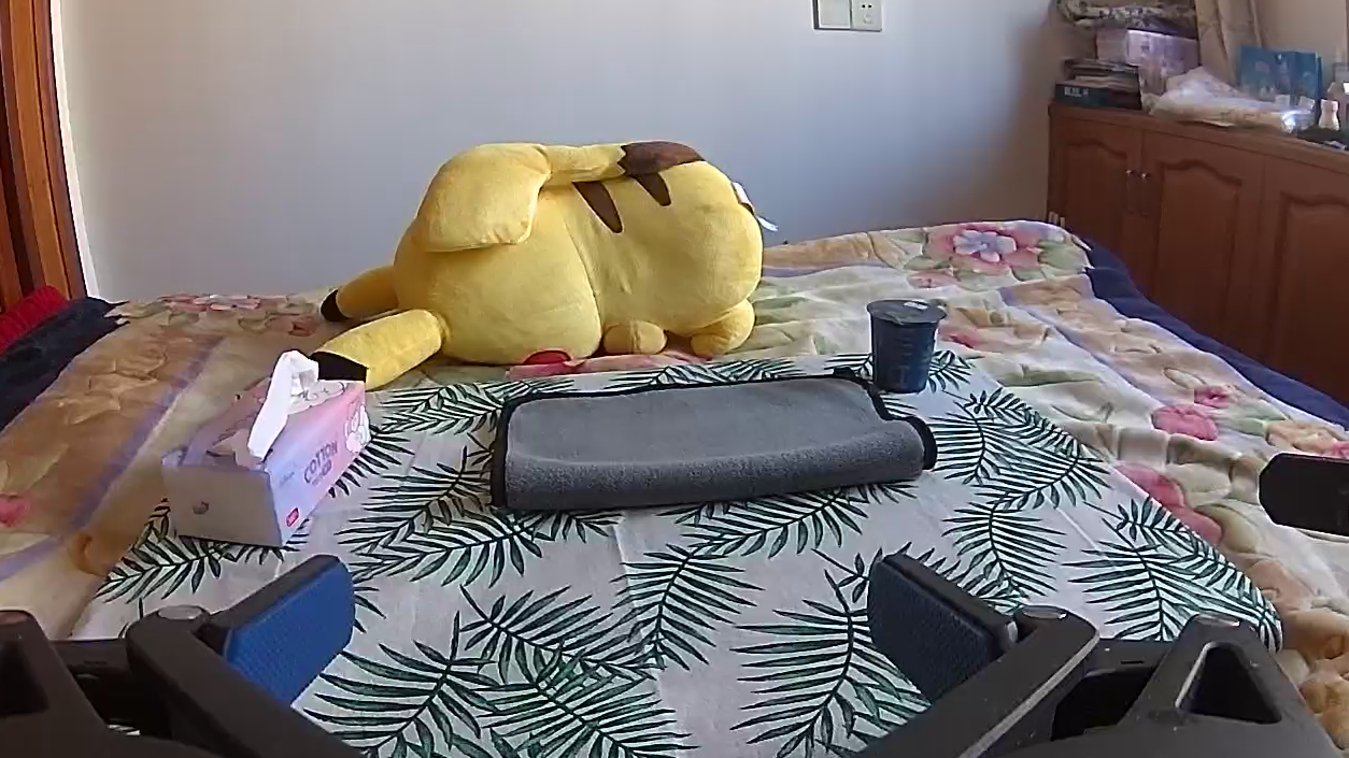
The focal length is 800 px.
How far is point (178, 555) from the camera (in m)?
0.442
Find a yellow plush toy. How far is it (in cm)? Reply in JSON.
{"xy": [576, 266], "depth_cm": 79.1}
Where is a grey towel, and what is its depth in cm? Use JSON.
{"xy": [708, 442], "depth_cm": 54.3}
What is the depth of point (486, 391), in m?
0.683
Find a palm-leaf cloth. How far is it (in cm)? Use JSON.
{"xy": [609, 664], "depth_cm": 35.6}
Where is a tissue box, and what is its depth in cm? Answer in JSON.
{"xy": [269, 466], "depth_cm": 44.1}
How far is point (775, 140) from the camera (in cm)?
178.0
